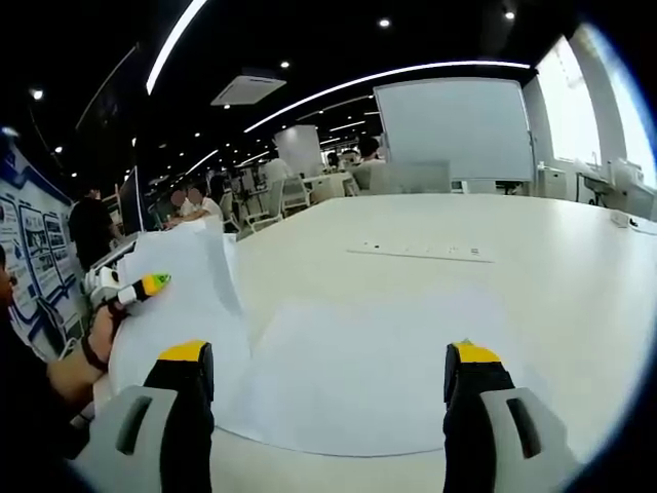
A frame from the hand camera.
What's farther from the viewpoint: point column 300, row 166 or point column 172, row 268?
Point column 300, row 166.

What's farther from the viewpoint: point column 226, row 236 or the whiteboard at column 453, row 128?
The whiteboard at column 453, row 128.

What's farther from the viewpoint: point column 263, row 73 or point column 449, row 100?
Point column 263, row 73.

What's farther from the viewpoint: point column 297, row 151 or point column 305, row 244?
Point column 297, row 151.

